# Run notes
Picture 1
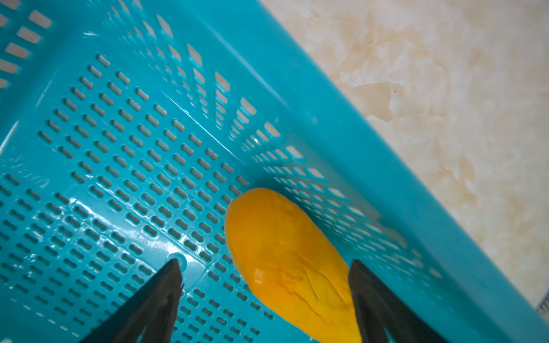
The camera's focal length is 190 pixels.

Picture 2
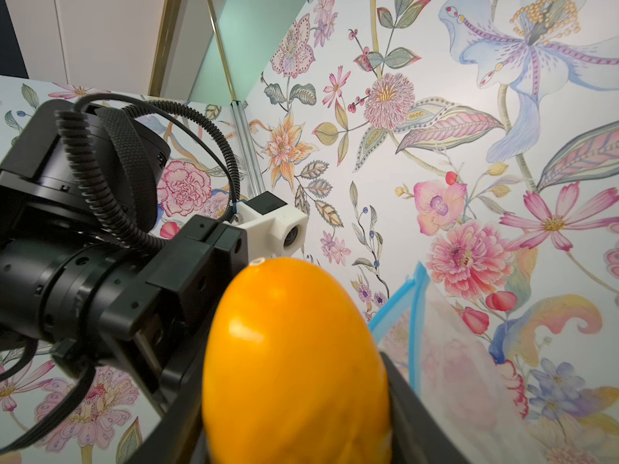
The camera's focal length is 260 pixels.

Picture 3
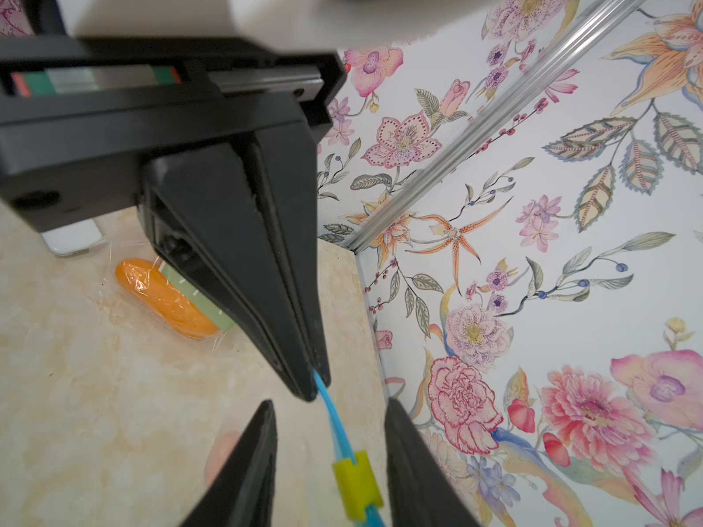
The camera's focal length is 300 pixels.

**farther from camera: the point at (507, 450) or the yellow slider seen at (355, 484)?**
Given the point at (507, 450) and the yellow slider seen at (355, 484), the farther one from the lens is the point at (507, 450).

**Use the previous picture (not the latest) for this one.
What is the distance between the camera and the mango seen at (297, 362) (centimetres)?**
Measured from the camera, the mango seen at (297, 362) is 6.6 centimetres away.

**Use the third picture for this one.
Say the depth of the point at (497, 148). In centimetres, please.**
Relative to the camera, the point at (497, 148) sits at a depth of 61.7 centimetres.

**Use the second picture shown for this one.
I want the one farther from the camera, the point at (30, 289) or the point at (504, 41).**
Between the point at (504, 41) and the point at (30, 289), the one that lies farther from the camera is the point at (504, 41).

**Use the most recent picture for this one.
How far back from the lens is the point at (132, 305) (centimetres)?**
The camera is separated from the point at (132, 305) by 41.4 centimetres.

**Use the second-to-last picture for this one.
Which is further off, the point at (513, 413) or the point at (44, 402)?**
Of the two, the point at (513, 413) and the point at (44, 402), the farther is the point at (44, 402).

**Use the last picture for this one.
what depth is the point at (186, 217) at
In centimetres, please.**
The distance between the camera and the point at (186, 217) comes out to 6.5 centimetres.

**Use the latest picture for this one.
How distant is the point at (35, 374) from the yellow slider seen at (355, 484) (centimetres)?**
Measured in 3D, the distance from the yellow slider seen at (355, 484) to the point at (35, 374) is 42.5 centimetres.

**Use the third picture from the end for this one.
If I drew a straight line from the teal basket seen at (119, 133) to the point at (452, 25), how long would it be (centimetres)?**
distance from the teal basket seen at (119, 133) to the point at (452, 25) is roughly 26.8 centimetres

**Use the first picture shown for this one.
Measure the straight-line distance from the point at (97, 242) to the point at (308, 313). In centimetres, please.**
The straight-line distance between the point at (97, 242) and the point at (308, 313) is 15.6 centimetres.

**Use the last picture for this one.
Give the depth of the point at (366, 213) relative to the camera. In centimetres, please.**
The range from the camera to the point at (366, 213) is 78.1 centimetres.

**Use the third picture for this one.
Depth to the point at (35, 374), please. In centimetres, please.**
Judging by eye, the point at (35, 374) is 31.7 centimetres from the camera.

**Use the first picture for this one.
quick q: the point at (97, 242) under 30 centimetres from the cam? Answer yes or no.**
yes

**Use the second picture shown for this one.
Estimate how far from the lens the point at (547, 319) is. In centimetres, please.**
The scene depth at the point at (547, 319) is 34.1 centimetres.

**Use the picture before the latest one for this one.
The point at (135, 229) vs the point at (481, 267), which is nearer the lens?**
For the point at (135, 229) versus the point at (481, 267), closer to the camera is the point at (135, 229).

